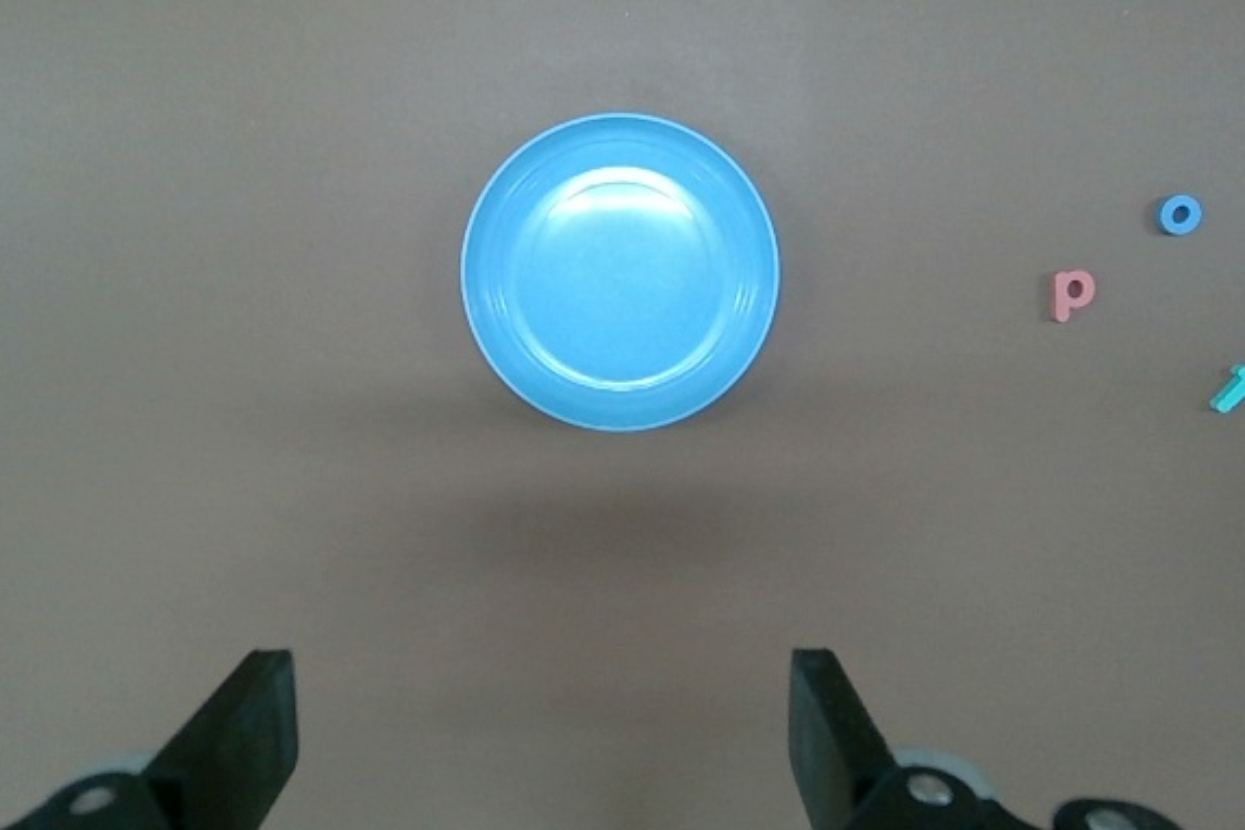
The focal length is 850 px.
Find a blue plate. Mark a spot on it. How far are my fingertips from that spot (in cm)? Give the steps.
Where the fingertips would meet: at (544, 669), depth ≈ 16.4 cm
Blue plate: at (622, 255), depth ≈ 53.7 cm
Ahead = object depth - fingertip depth = 53.7 - 16.4 = 37.3 cm
Right of the fingertips ≈ 2.6 cm
Down from the fingertips ≈ -12.3 cm
Straight-line distance = √(ahead² + right² + down²) = √(37.3² + 2.6² + (-12.3)²) = 39.4 cm
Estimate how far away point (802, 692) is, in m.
0.140
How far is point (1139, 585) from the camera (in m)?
0.564
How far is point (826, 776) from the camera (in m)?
0.125
